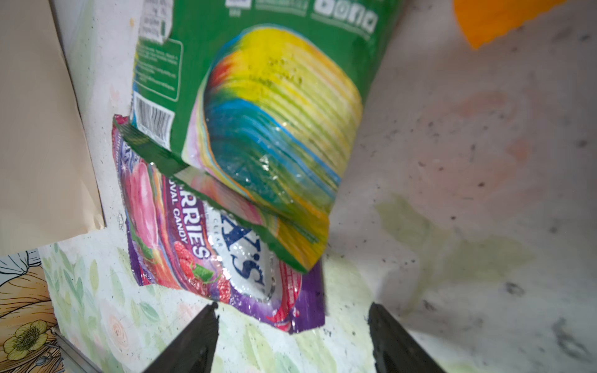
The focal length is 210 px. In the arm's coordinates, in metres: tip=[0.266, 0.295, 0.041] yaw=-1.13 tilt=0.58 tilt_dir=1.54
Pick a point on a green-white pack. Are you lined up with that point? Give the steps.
Green-white pack: pixel (274, 113)
Where the gripper would land: (305, 296)
Gap right in the image: about 0.002 m
Gap up in the image: about 0.080 m
Image right, in the arm's axes = (cos(yaw), sin(yaw)) = (cos(-1.13), sin(-1.13)) = (0.427, -0.904)
Image up, in the arm's axes = (-sin(yaw), cos(yaw)) = (0.904, 0.427)
Move = gap right * image right + gap up * image up = 0.002 * (0.427, -0.904) + 0.080 * (0.904, 0.427) = (0.073, 0.032) m
Target = tip + move = (0.266, 0.295) + (0.073, 0.032) = (0.339, 0.327) m
Distance to move = sqrt(0.073^2 + 0.032^2) = 0.080 m
Lined up (within 0.02 m)? 0.080 >= 0.02, so no
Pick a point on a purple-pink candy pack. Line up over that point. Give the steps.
Purple-pink candy pack: pixel (194, 242)
Where the gripper would land: (305, 296)
Gap right in the image: about -0.061 m
Gap up in the image: about 0.021 m
Image right, in the arm's axes = (cos(yaw), sin(yaw)) = (cos(-1.13), sin(-1.13)) = (0.427, -0.904)
Image up, in the arm's axes = (-sin(yaw), cos(yaw)) = (0.904, 0.427)
Move = gap right * image right + gap up * image up = -0.061 * (0.427, -0.904) + 0.021 * (0.904, 0.427) = (-0.007, 0.064) m
Target = tip + move = (0.266, 0.295) + (-0.007, 0.064) = (0.259, 0.359) m
Distance to move = sqrt((-0.007)^2 + 0.064^2) = 0.064 m
Lined up already (within 0.02 m)? 0.064 >= 0.02, so no
